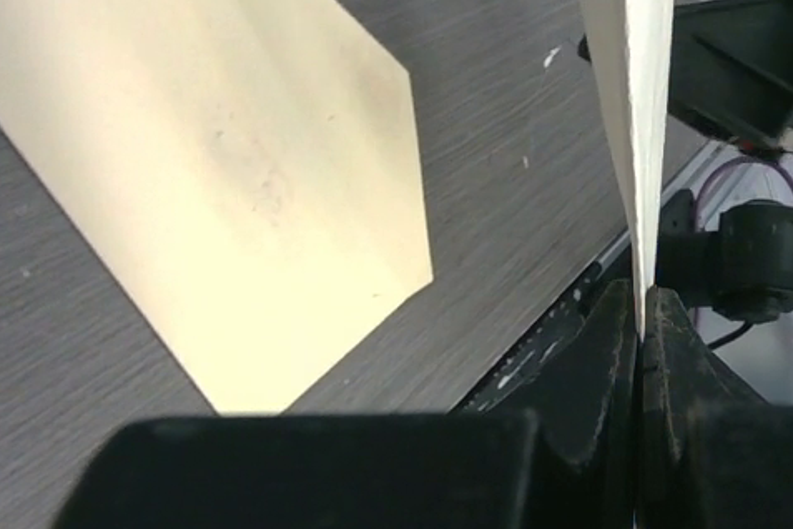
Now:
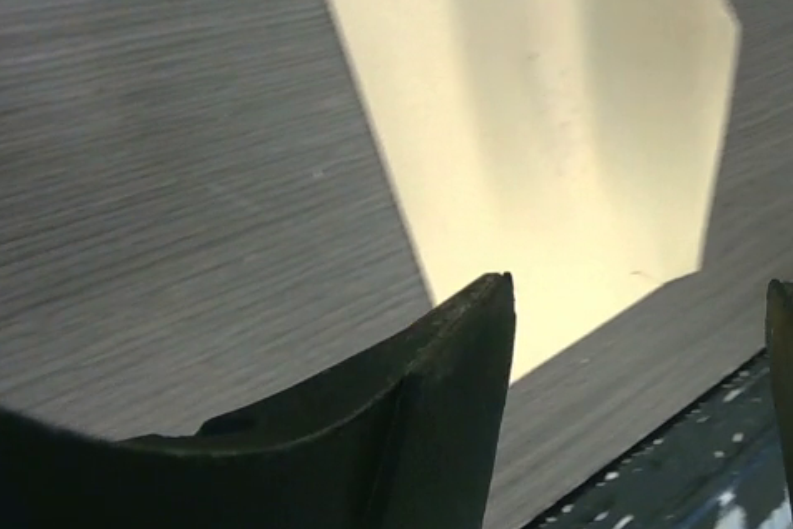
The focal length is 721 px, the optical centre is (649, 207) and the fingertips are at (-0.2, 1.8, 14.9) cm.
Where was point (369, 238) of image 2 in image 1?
[96, 319]
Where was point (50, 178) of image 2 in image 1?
out of view
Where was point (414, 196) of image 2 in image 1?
[131, 276]
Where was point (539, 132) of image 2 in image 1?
[243, 195]
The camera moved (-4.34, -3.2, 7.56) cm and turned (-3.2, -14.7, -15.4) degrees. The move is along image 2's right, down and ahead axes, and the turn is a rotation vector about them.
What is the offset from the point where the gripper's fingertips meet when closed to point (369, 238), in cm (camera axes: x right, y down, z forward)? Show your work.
Same point in image 1: (96, 319)
Lens distortion: small
Corrected for the turn = (96, 319) rotated by (3.2, 14.7, 15.4) degrees = (342, 159)
Parallax in y = 159 - 238 = -79 px
Pixels from centre = 159 - 207 = -48 px
Depth = (focal length * move down - pixels from centre * move ahead) / parallax = (721 * (-3.2) - (-48) * 7.56) / (-79) = (-2307.2 - (-362.88)) / (-79) = -1944.32 / (-79) = 24.6 cm
Right of the camera = (x - centre x) * depth / focal length = (369 - 649) * 24.6 / 721 = -9.6 cm
Down from the camera = (y - centre y) * depth / focal length = (238 - 207) * 24.6 / 721 = 1.1 cm
Offset = (right, down, depth) - fingertips = (-9.6, 1.1, 24.6) - (-0.2, 1.8, 14.9) = (-9.4, -0.7, 9.7) cm
Between the fingers? no
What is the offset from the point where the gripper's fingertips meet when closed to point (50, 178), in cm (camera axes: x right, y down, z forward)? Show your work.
Same point in image 1: out of view, so can't triangulate
Estimated depth: about 18.4 cm
Right of the camera: about -15.5 cm
Down from the camera: about -0.7 cm
Offset = (right, down, depth) - fingertips = (-15.5, -0.7, 18.4) - (-0.2, 1.8, 14.9) = (-15.3, -2.5, 3.5) cm
Between the fingers? no
